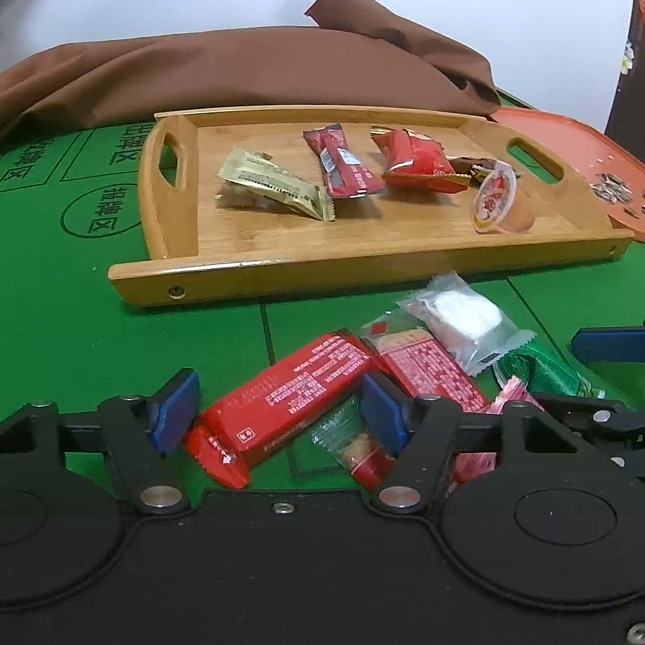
The Euclidean distance from the gold packet at pixel <274, 190> to the red bag at pixel <421, 161> measures 10.9 centimetres.
The long red bar at pixel <295, 395> is approximately 2.7 centimetres in width.
Measured from the camera, the brown cloth at pixel <231, 72> is 43.1 centimetres away.
From where the picture was taken, the wooden tray at pixel <186, 275> is about 19.2 centimetres away.
Measured from the camera, the jelly cup at pixel <498, 201> is 23.8 centimetres away.
